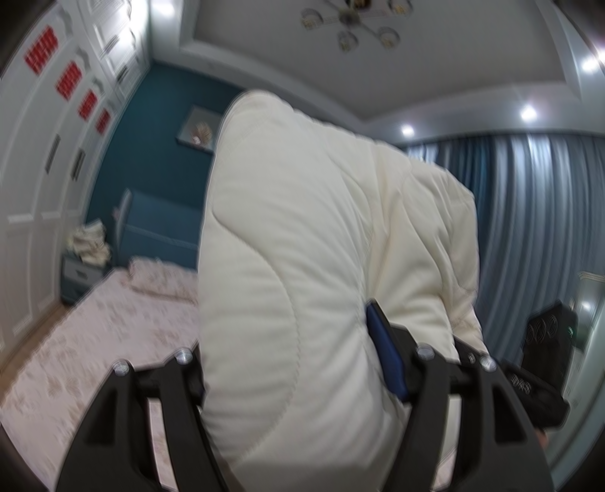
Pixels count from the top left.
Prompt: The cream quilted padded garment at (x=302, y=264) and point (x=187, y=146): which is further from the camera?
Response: point (x=187, y=146)

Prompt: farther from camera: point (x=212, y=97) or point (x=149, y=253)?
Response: point (x=212, y=97)

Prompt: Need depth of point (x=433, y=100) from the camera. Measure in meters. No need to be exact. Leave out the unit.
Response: 1.4

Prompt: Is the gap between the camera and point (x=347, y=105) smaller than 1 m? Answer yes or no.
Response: No

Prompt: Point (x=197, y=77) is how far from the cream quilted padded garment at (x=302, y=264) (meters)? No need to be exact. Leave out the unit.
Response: 2.6

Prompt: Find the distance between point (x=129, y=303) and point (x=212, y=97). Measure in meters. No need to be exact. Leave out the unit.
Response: 2.0

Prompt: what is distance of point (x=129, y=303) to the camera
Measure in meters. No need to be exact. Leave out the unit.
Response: 1.0

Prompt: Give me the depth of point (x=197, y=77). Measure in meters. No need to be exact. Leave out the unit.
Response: 1.7

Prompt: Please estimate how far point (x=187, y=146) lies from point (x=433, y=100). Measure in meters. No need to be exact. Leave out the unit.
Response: 2.2

